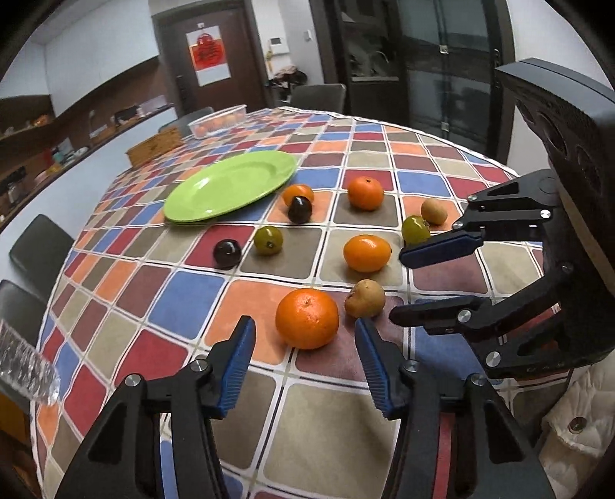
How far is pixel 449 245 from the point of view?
0.128 meters

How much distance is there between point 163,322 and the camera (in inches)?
7.18

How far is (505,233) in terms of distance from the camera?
100 millimetres

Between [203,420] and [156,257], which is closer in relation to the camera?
[203,420]

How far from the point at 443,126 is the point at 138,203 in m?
1.530

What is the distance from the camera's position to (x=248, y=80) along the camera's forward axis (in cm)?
189.2

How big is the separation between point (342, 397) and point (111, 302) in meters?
0.275

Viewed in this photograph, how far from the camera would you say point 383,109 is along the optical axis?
6.648ft

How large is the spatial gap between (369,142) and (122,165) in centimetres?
198.9

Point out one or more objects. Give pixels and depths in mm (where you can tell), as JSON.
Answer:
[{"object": "white padded jacket", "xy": [577, 415]}, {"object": "green plate", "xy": [231, 184], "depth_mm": 352}, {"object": "large orange", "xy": [308, 319], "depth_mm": 132}]

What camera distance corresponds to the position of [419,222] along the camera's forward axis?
0.613ft

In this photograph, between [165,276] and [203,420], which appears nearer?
[203,420]

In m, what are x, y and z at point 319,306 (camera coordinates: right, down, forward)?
(0.009, 0.027, 0.137)

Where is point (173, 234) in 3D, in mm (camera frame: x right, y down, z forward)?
(-180, -36, 286)

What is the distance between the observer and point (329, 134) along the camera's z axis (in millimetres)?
488

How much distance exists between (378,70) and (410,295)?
3214 millimetres

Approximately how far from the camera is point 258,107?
213.9 centimetres

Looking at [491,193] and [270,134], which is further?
[270,134]
